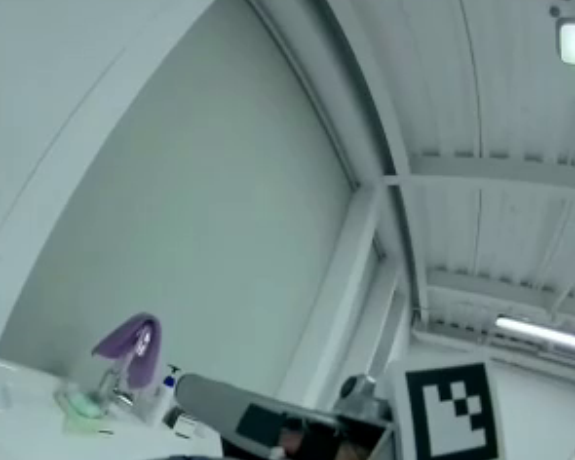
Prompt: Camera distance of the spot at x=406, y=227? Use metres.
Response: about 3.367 m

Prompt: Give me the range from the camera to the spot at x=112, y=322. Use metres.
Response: about 0.765 m

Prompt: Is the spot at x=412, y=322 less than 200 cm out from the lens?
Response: no

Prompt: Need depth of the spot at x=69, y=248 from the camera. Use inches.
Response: about 26.3 in

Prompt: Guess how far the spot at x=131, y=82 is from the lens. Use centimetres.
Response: about 68.0 cm

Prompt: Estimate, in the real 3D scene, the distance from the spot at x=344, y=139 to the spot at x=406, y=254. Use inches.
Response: about 73.3 in

